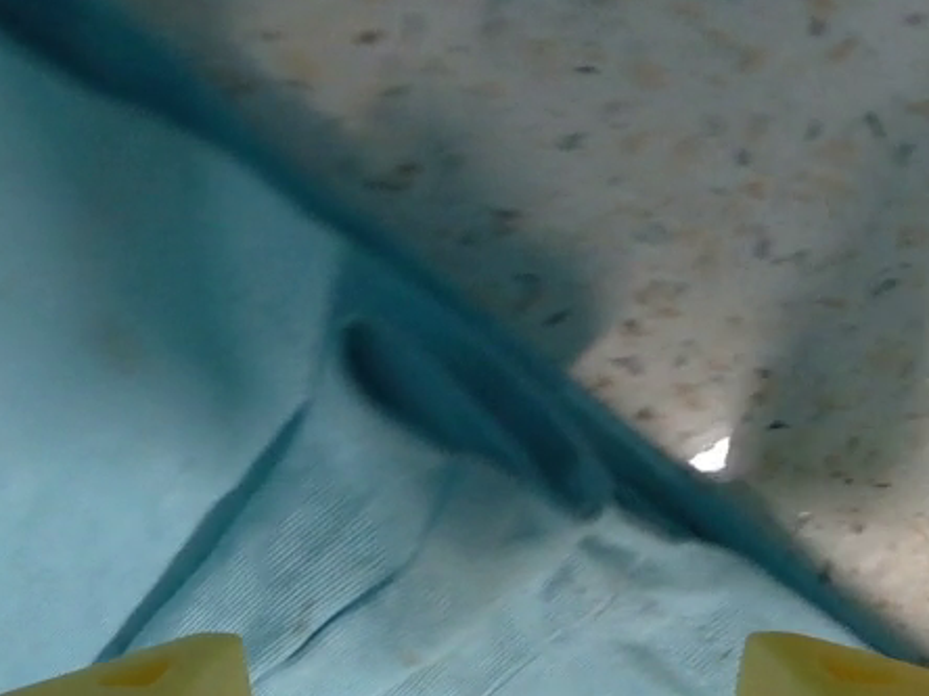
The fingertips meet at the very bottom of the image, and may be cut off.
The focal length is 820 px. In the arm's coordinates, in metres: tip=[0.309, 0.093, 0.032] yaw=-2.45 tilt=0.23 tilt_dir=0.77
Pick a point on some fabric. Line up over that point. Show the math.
Fabric: pixel (153, 402)
Going straight down, the gripper lands at: (521, 573)
Offset right in the picture ≈ -0.054 m
Offset up in the picture ≈ 0.018 m
Picture right, in the arm's axes = (cos(yaw), sin(yaw)) = (cos(-2.45), sin(-2.45)) = (-0.770, -0.638)
Picture up, in the arm's axes = (-sin(yaw), cos(yaw)) = (0.638, -0.770)
Move = offset right * picture right + offset up * picture up = -0.054 * (-0.770, -0.638) + 0.018 * (0.638, -0.770) = (0.053, 0.021) m
New position = tip + move = (0.309, 0.093) + (0.053, 0.021) = (0.362, 0.114) m
Distance to move = sqrt(0.053^2 + 0.021^2) = 0.057 m
Lined up already (within 0.02 m)? 0.057 >= 0.02, so no
